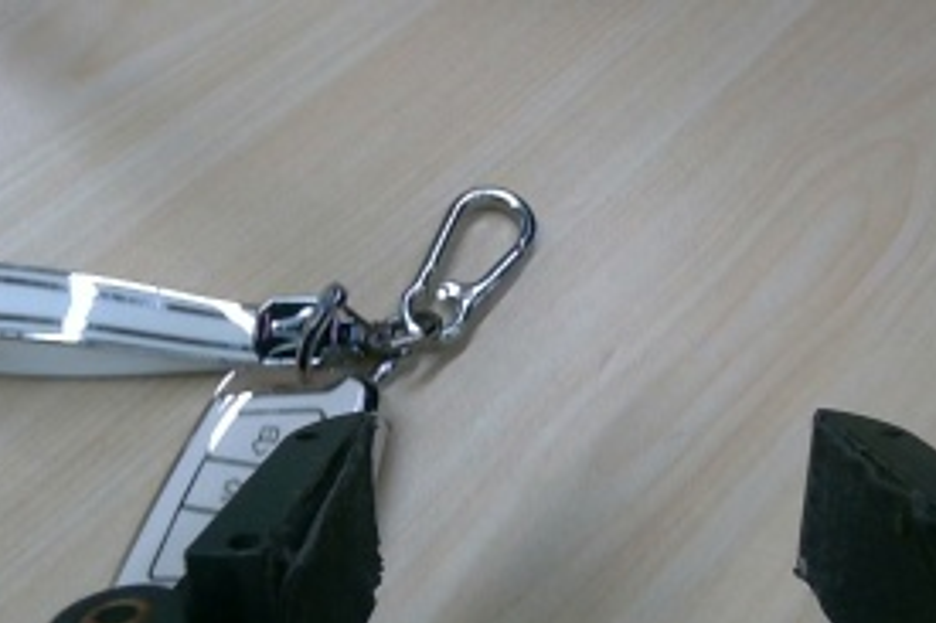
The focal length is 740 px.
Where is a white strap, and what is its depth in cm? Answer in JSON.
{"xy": [1, 318], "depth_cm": 14.4}
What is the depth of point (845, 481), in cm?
9.0
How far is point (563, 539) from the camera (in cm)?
14.9
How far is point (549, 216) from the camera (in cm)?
18.1
